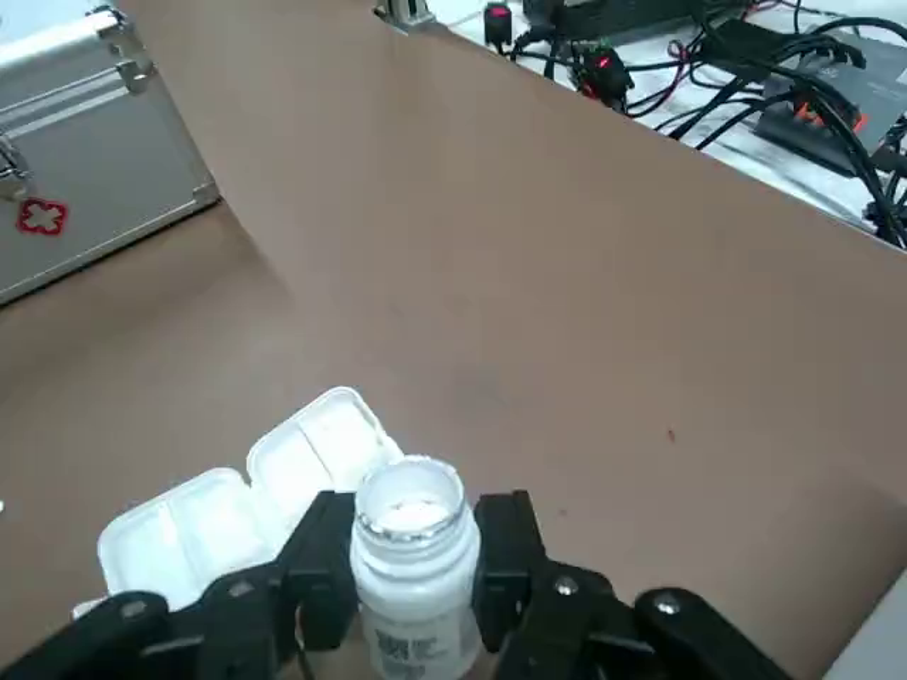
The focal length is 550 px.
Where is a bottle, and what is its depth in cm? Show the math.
Position in the image: (414, 544)
Opposite edges: (352, 568), (475, 568)
Size in the image = 475 - 352 = 123 px
Actual size ≈ 2.6 cm
Depth = focal length · actual size / size in the image = 550 · 2.6 / 123 = 11.6 cm
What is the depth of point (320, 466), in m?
0.30
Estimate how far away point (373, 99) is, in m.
0.57
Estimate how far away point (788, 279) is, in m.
0.37
